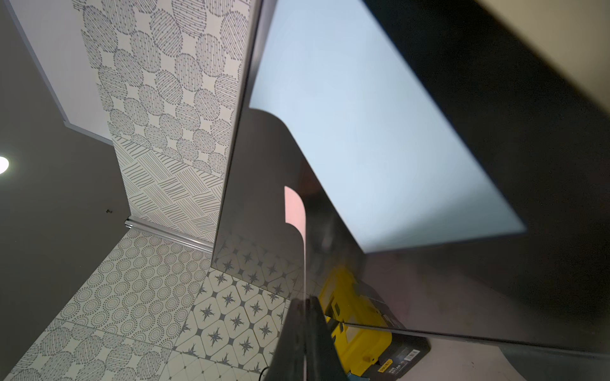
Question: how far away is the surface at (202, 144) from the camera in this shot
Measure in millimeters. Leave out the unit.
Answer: 557

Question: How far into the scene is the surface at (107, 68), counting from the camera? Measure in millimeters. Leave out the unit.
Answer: 456

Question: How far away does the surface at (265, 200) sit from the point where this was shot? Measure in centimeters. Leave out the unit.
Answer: 15.0

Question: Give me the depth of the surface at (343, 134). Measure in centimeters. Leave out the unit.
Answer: 7.8

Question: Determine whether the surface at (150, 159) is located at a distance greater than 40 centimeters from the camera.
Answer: Yes.

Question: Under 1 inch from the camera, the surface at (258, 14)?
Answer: No.

